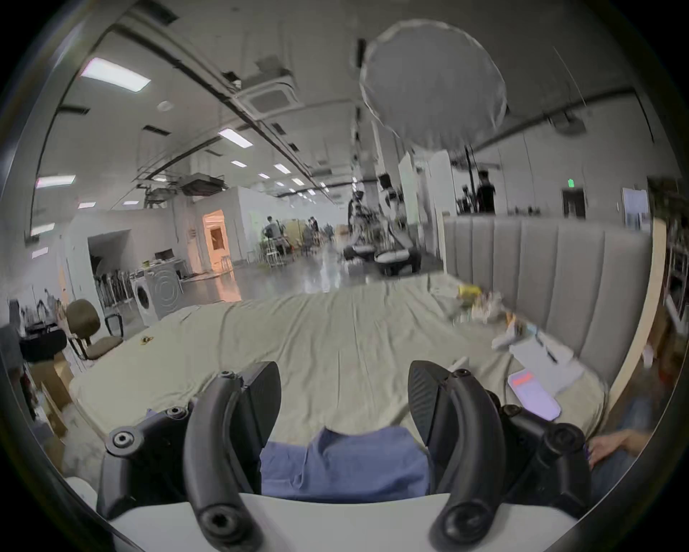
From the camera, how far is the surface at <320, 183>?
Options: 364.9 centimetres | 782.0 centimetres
782.0 centimetres
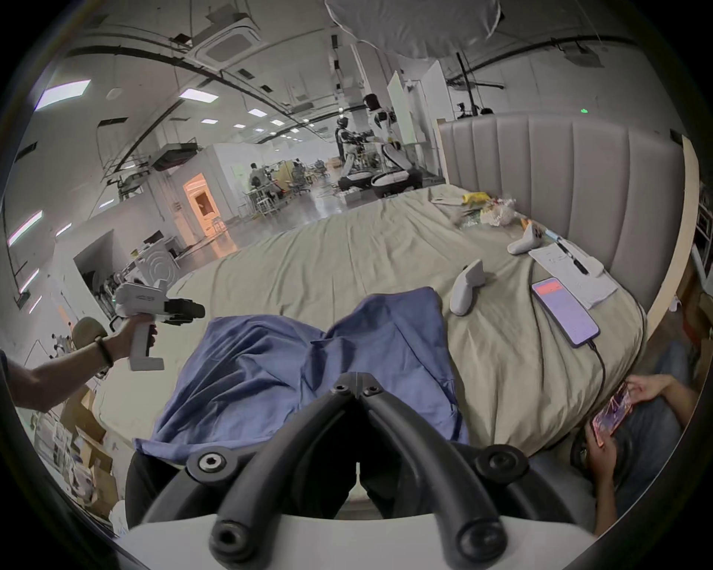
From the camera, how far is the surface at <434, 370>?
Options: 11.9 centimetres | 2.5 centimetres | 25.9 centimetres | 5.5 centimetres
25.9 centimetres
